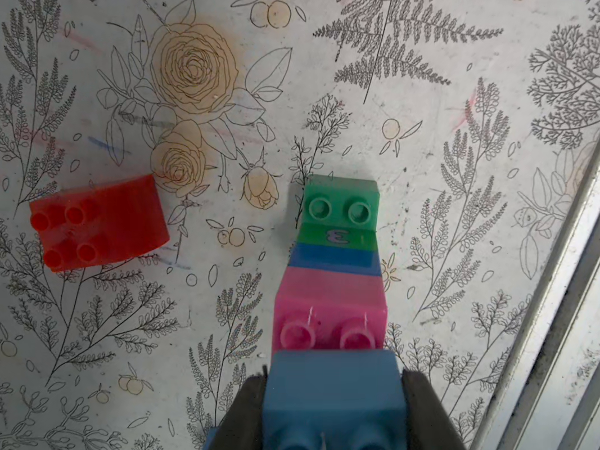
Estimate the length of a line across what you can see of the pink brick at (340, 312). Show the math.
Physical span ≈ 3.0 cm
Opposite edges: (275, 308), (386, 316)
Span in pixels = √((386 − 275)² + (316 − 308)²) = 111 px
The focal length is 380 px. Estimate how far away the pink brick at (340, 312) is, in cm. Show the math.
Depth = focal length × physical span ÷ span in pixels = 380 × 3.0 ÷ 111 = 10.3 cm
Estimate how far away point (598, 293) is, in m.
0.182
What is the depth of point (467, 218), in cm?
17.7
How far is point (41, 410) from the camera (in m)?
0.211
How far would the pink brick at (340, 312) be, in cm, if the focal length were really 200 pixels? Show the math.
Depth = focal length × physical span ÷ span in pixels = 200 × 3.0 ÷ 111 = 5.4 cm
